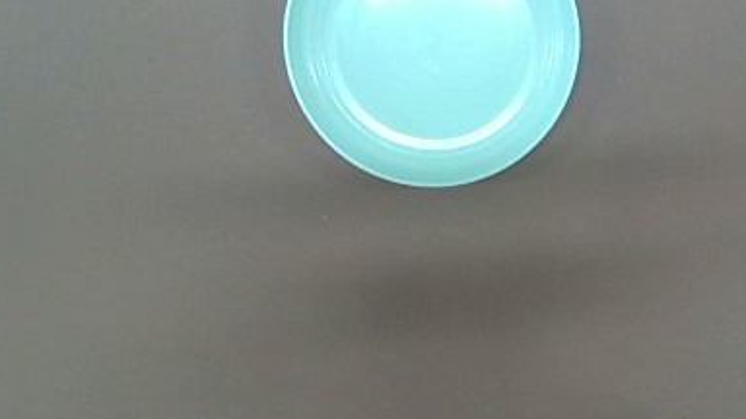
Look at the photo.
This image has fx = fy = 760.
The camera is 534 mm above the table.
